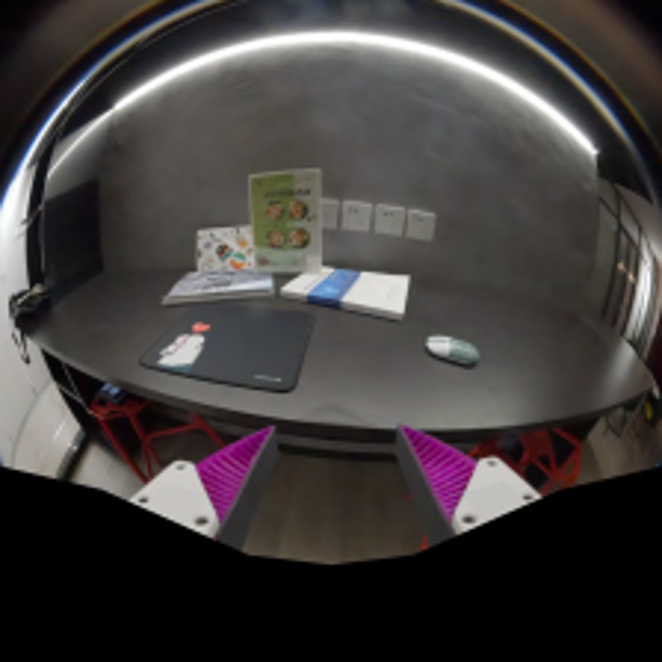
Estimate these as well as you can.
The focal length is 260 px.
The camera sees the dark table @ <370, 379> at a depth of 38.5 centimetres.
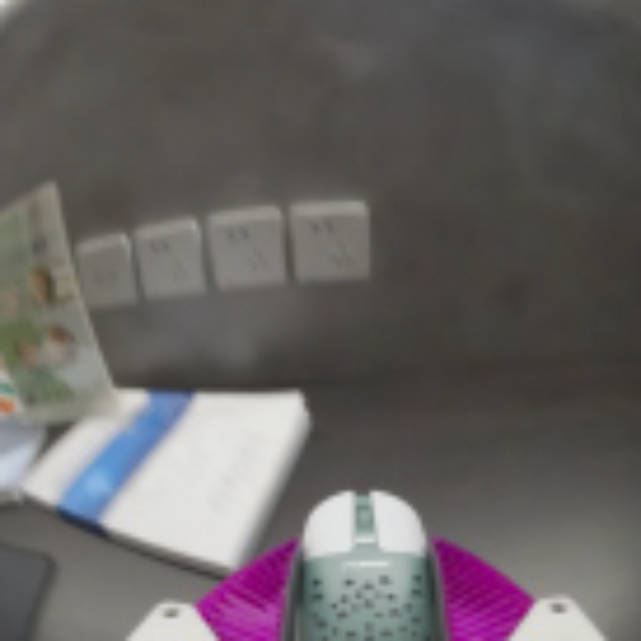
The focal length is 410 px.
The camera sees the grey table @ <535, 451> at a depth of 38.3 centimetres.
